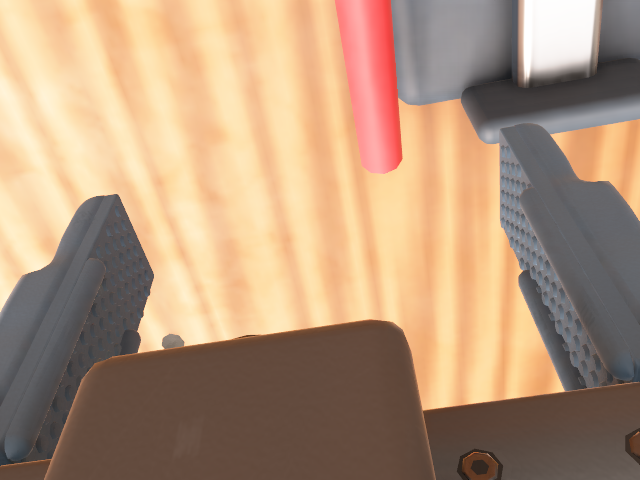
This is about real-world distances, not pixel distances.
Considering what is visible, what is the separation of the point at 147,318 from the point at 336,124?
16.3 centimetres

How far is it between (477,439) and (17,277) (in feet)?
1.059

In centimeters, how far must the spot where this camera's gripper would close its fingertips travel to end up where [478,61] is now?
11.8

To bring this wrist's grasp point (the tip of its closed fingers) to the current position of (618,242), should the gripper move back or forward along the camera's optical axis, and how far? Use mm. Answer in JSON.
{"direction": "back", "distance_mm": 53}

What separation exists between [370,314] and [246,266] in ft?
0.260

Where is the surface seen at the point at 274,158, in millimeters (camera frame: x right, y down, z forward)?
(-22, -39, 294)

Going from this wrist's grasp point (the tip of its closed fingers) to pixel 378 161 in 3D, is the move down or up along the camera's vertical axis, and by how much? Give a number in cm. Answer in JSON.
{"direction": "up", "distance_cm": 1.9}

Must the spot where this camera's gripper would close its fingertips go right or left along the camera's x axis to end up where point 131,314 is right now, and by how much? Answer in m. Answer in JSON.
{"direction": "left", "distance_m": 0.045}

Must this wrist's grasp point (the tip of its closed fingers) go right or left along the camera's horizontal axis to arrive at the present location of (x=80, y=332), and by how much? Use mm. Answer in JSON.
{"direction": "left", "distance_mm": 45}

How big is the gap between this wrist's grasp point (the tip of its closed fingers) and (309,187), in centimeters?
14.7

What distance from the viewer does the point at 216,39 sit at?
0.260 metres

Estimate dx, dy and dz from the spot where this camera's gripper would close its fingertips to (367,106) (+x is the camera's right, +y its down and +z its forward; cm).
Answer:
(1.7, -3.4, 3.7)

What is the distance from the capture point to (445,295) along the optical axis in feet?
1.145

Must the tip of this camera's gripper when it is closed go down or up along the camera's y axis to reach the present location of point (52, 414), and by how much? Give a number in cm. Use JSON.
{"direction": "down", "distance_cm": 4.0}

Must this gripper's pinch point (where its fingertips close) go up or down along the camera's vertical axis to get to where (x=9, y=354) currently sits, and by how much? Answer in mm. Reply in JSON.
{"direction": "down", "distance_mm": 29}

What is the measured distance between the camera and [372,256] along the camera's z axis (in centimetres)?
33.1

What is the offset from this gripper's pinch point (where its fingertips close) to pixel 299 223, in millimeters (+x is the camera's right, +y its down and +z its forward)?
(-9, 0, 159)

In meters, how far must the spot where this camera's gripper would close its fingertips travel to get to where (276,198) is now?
0.151

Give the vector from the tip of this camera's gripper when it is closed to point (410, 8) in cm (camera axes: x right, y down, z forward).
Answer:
(3.5, -7.7, 6.7)

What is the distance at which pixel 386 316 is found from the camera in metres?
0.358
